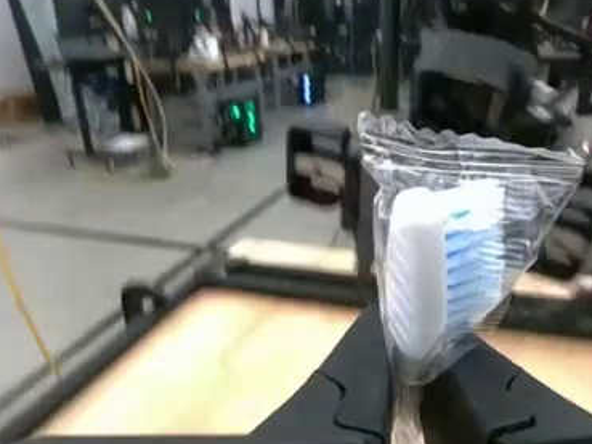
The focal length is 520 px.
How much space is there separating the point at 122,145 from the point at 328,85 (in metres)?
2.36

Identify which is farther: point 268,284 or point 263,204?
point 263,204

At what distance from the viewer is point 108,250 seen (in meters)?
3.19

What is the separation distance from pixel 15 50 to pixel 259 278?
19.666 ft

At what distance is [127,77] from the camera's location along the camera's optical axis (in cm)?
496.6

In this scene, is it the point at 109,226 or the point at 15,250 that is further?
the point at 109,226

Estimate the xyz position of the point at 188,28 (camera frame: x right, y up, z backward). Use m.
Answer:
(-1.008, 1.849, -5.107)

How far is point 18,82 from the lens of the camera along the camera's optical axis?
5794 millimetres

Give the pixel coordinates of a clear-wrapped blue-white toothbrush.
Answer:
[450, 252]

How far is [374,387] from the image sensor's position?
0.07 m

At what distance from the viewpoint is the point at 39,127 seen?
240.04 inches

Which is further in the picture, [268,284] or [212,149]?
[212,149]

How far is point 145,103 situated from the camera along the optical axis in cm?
500.9

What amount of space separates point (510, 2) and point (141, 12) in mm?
5077

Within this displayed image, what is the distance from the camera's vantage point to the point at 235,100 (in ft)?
17.36

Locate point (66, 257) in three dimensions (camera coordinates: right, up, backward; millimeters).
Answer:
(-1306, -204, -3120)

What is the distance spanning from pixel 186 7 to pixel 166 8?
0.743 ft

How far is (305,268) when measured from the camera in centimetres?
80.1
